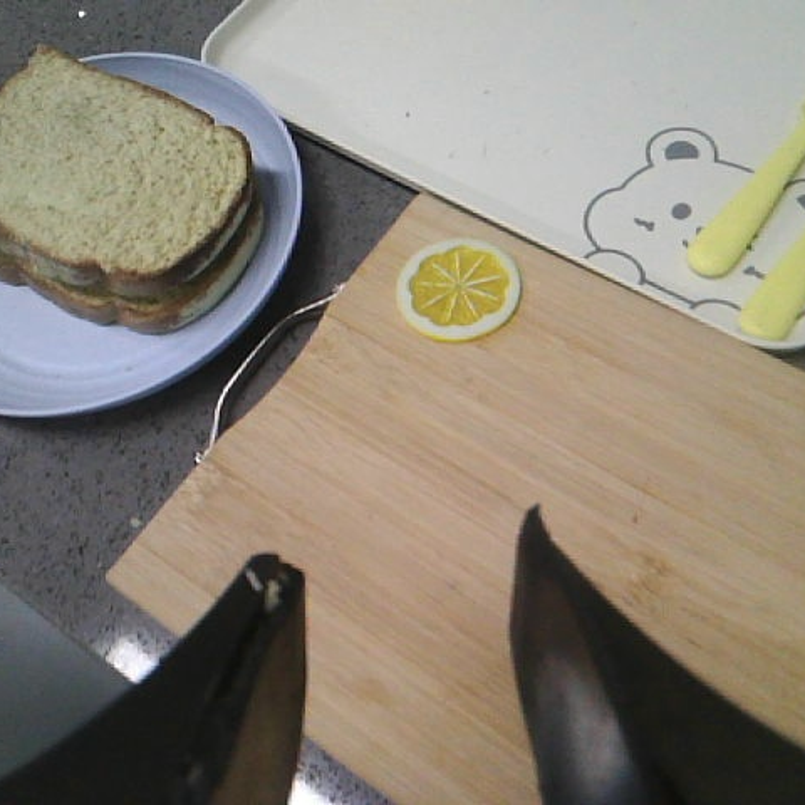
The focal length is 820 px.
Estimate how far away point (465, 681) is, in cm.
31.4
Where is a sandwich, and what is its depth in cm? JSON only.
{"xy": [93, 192], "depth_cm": 39.1}
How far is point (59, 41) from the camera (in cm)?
52.7
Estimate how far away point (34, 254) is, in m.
0.38
